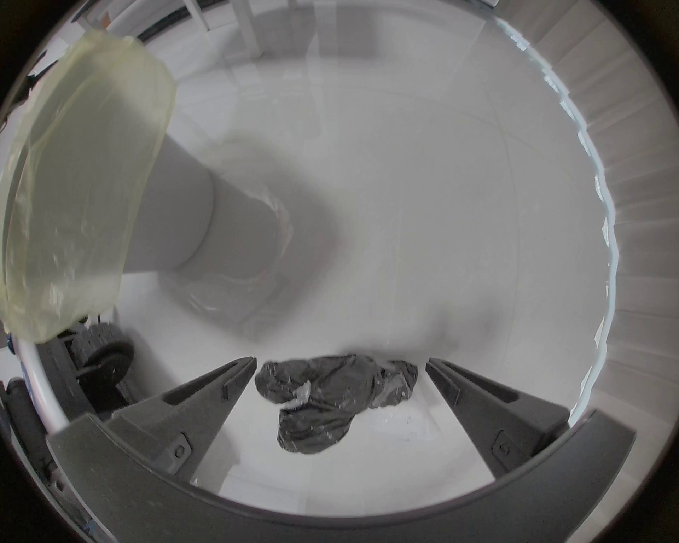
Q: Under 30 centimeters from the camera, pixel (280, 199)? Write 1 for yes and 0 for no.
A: 1
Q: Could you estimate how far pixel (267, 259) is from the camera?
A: 22.3 centimeters
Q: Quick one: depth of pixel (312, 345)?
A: 22.4 centimeters
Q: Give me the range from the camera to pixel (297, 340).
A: 22.3 centimeters
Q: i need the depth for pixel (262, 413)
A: 22.3 centimeters
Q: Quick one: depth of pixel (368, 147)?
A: 22.4 centimeters
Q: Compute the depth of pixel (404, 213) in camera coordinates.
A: 22.5 centimeters
